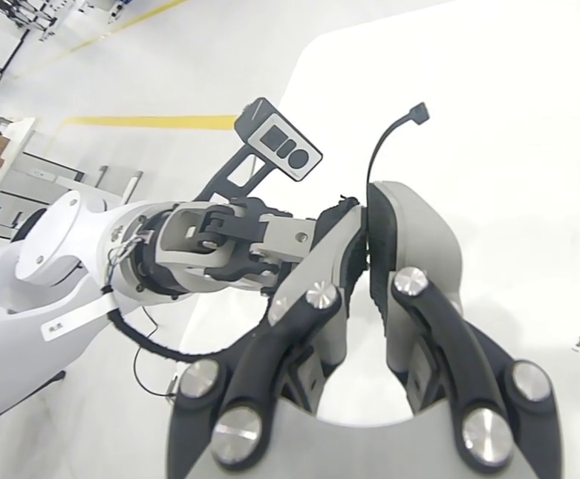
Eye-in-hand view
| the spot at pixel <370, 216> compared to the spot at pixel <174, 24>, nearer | The spot at pixel <370, 216> |
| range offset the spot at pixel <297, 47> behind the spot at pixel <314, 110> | 1.387 m |
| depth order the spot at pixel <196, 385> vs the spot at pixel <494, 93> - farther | The spot at pixel <494, 93> |
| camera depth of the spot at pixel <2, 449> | 2.785 m |
